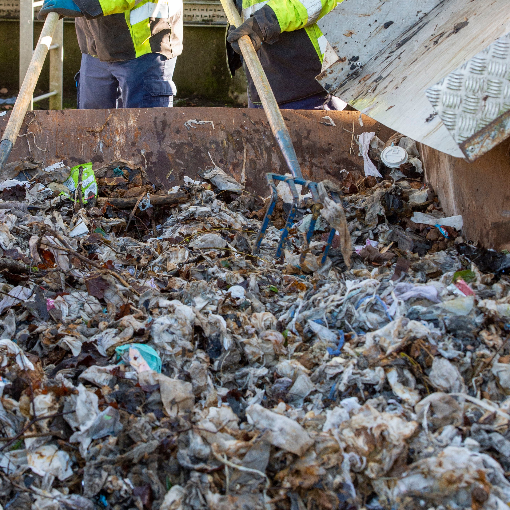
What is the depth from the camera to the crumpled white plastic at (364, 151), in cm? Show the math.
Opposite edges: (365, 131), (373, 176)
True size parallel to the image plane: about 18.7 cm
Size in the image = sqrt((373 - 365)^2 + (176 - 131)^2) = 46 px
Focal length: about 830 px
Depth = focal length * true size / size in the image = 830 * 18.7 / 46 = 337.4 cm
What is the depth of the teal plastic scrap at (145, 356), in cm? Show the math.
Opposite edges: (115, 355), (161, 359)
True size parallel to the image plane: about 11.2 cm
Size in the image = sqrt((161 - 115)^2 + (359 - 355)^2) = 46 px
Depth = focal length * true size / size in the image = 830 * 11.2 / 46 = 202.1 cm
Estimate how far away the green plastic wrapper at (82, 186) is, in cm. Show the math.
Opposite edges: (76, 165), (85, 204)
True size parallel to the image plane: about 15.9 cm
Size in the image = sqrt((85 - 76)^2 + (204 - 165)^2) = 40 px
Depth = focal length * true size / size in the image = 830 * 15.9 / 40 = 329.9 cm
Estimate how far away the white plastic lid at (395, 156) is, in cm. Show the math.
Opposite edges: (380, 156), (407, 156)
True size parallel to the image plane: about 10.4 cm
Size in the image = 407 - 380 = 27 px
Depth = focal length * true size / size in the image = 830 * 10.4 / 27 = 319.7 cm
